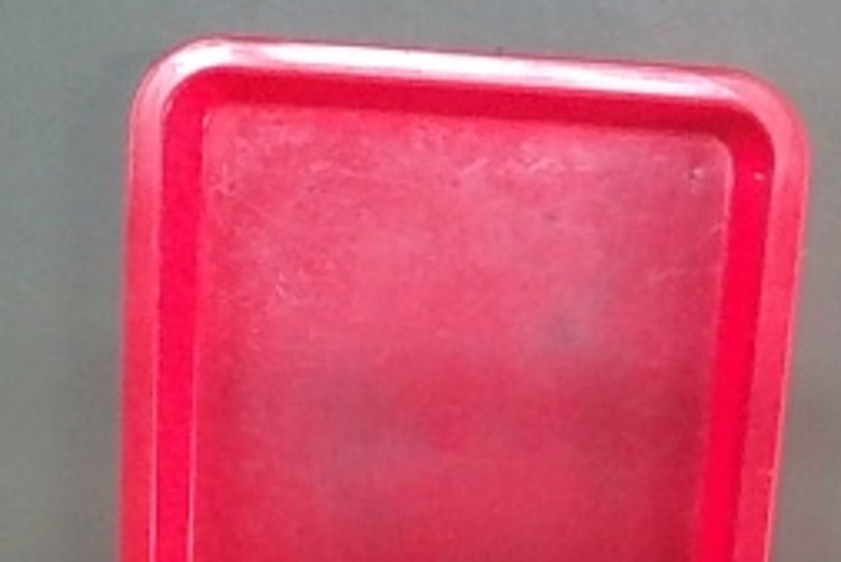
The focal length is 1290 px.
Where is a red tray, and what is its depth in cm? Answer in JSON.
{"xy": [457, 320], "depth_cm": 53.6}
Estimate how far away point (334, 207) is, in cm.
52.9
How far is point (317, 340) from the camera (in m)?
0.54
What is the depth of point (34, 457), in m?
0.55
